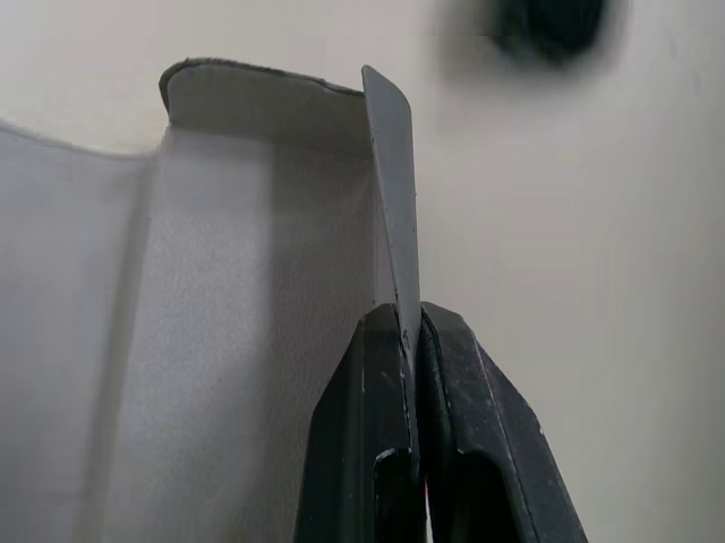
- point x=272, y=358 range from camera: 9.6 centimeters
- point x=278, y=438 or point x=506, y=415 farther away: point x=278, y=438
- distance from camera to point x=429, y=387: 6.7 centimeters
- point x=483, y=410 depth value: 6.1 centimeters
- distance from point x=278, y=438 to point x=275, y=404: 0.7 centimeters
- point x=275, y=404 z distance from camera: 9.2 centimeters
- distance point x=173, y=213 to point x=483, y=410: 8.1 centimeters
